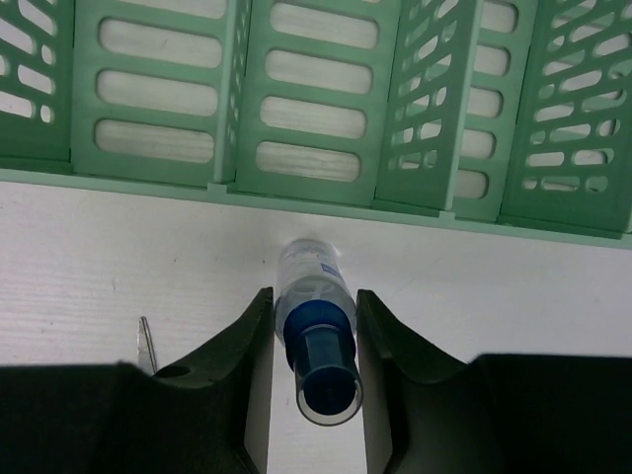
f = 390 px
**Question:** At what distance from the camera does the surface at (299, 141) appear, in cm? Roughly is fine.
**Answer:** about 21 centimeters

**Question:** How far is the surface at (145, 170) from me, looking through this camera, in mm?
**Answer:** about 198 millimeters

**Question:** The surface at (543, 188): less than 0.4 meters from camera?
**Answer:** yes

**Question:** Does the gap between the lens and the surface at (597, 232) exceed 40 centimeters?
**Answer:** no

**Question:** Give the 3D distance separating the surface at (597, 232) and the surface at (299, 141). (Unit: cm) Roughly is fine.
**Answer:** about 15 centimeters

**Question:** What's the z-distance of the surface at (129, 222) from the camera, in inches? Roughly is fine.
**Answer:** about 8 inches

